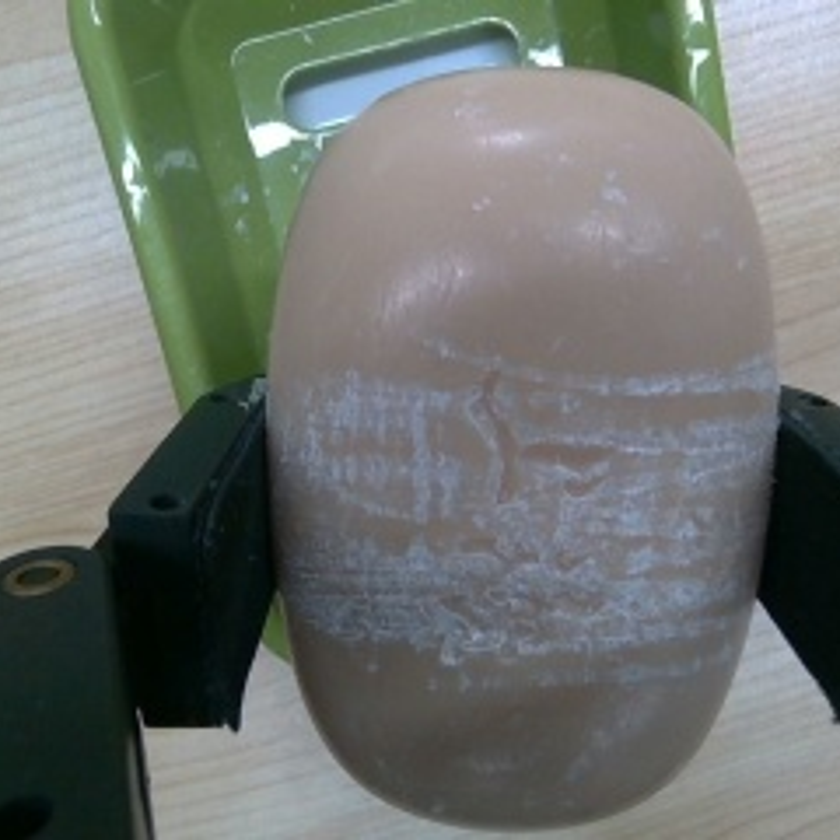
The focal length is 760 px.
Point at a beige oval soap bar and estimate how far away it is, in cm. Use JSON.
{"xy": [519, 418], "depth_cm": 7.2}
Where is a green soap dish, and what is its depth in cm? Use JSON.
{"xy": [225, 78], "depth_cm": 14.2}
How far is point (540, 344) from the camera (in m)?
0.071
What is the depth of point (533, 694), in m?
0.078
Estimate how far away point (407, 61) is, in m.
0.142
